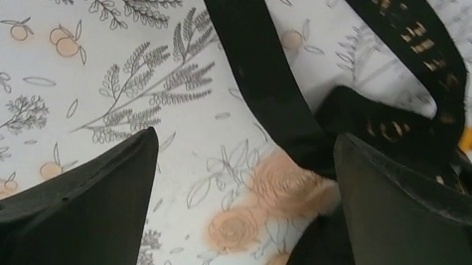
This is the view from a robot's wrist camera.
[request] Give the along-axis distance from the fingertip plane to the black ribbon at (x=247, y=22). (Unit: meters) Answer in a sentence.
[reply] The forward distance from the fingertips along the gripper's axis to the black ribbon at (x=247, y=22) is 0.050 m.
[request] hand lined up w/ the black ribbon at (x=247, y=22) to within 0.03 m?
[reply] Yes
